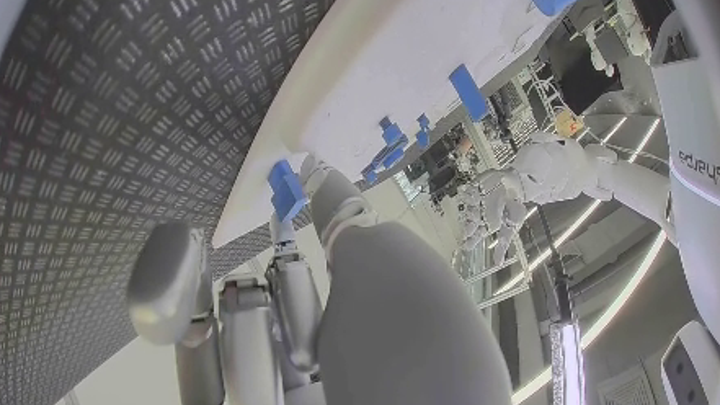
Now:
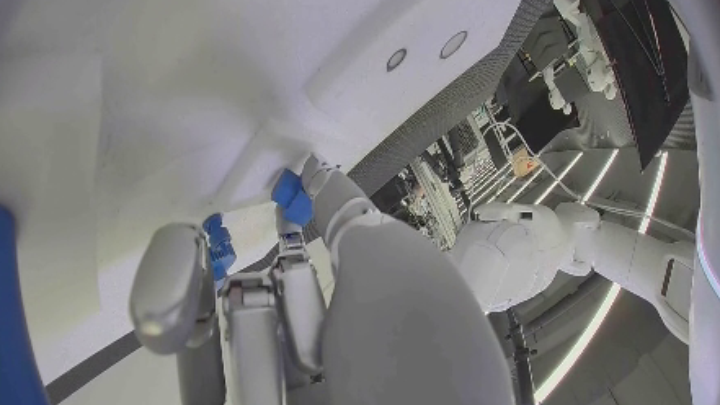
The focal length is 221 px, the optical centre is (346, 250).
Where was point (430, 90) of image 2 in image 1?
[503, 65]
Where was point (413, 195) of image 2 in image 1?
[460, 150]
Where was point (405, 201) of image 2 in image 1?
[453, 155]
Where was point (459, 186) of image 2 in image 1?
[508, 135]
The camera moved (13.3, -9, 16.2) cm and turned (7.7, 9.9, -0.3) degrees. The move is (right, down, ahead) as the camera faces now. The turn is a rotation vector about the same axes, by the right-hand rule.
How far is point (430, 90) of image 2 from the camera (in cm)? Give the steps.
Same point in image 1: (503, 65)
Lens distortion: too large to triangulate
Estimated depth: about 16.5 cm
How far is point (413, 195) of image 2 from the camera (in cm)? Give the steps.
Same point in image 1: (460, 150)
Lens distortion: too large to triangulate
Estimated depth: about 189.5 cm
